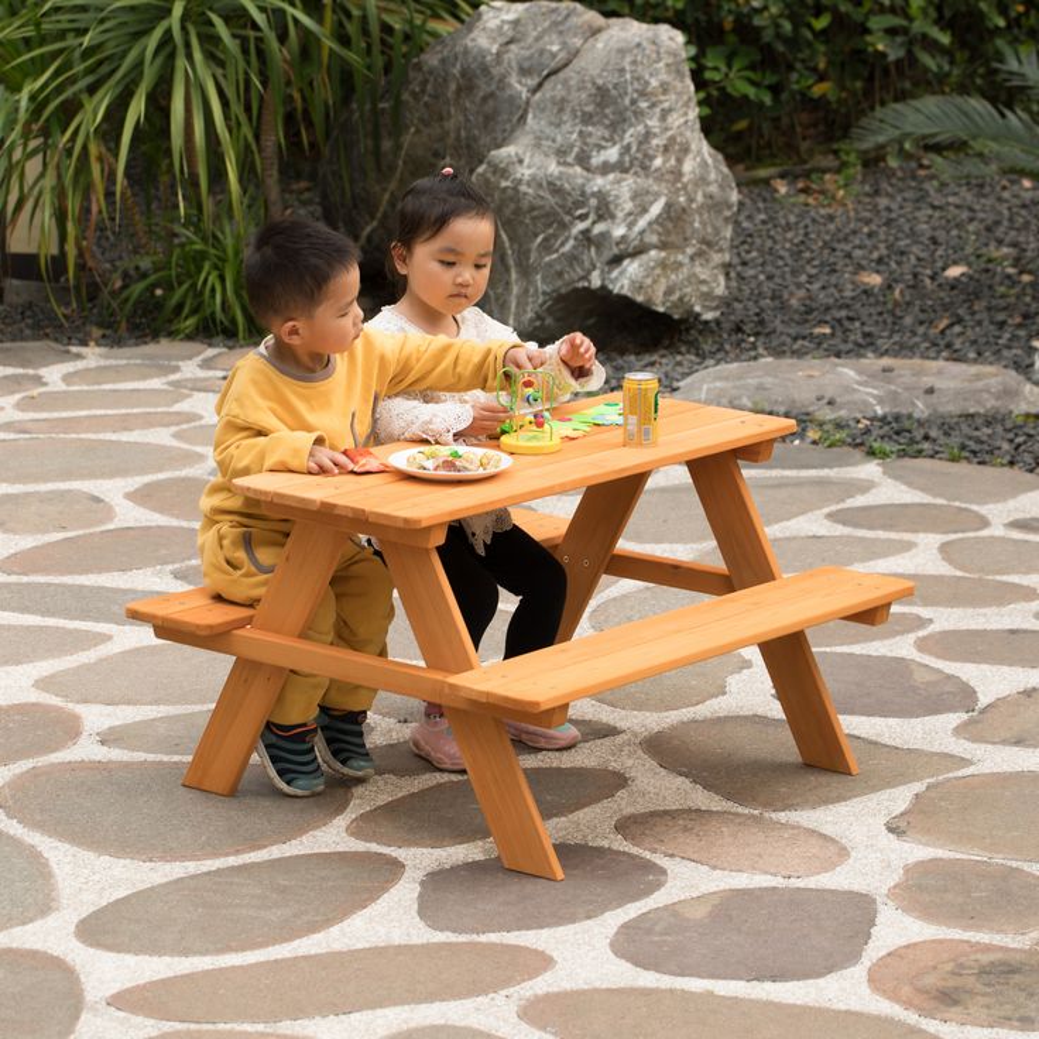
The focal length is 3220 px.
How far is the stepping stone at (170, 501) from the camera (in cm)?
1016.8
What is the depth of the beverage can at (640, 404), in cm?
639.2
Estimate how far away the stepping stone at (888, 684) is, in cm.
741.8
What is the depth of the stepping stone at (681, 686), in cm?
751.2
